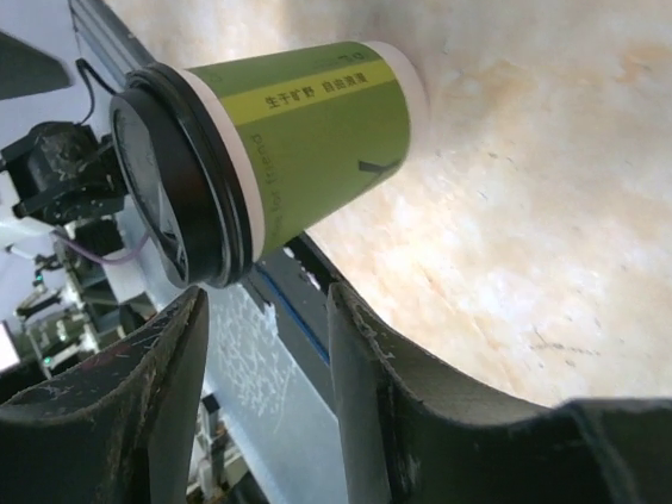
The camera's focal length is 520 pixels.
the cup near 313,136 offset from fingertips along pointing direction: 6 cm
the cup near 313,136 left or right of hand: right
